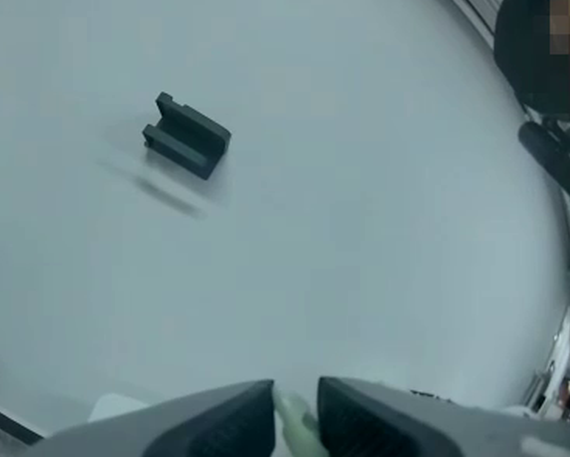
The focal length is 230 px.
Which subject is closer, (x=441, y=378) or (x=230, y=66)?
(x=230, y=66)

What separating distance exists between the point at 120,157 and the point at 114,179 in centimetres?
5.3

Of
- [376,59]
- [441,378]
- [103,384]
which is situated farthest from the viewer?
[441,378]

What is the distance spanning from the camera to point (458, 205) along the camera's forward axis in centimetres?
80.7

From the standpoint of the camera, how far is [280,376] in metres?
0.602

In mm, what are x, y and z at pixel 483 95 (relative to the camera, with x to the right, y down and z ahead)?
(981, -713, 909)

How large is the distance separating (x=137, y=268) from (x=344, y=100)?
715 mm

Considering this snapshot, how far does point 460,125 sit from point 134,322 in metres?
1.336

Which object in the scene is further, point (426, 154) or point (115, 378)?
point (426, 154)

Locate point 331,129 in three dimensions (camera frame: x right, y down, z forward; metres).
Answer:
(0.128, -0.279, 0.639)

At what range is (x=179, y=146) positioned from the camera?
45.5 cm

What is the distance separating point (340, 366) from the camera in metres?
0.660

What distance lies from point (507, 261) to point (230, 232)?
1.415m

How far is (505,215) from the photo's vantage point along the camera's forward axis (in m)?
0.958

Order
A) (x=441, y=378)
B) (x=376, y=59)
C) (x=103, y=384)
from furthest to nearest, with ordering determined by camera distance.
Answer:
(x=441, y=378) → (x=376, y=59) → (x=103, y=384)

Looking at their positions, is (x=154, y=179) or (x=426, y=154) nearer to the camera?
(x=154, y=179)

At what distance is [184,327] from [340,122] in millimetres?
700

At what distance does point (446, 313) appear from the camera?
2.641 feet

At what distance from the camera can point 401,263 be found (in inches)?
28.26

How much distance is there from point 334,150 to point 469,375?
1361 millimetres

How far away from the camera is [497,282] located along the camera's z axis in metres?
0.946

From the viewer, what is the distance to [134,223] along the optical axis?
499 mm

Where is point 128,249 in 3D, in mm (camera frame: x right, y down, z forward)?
(-369, 39, 493)
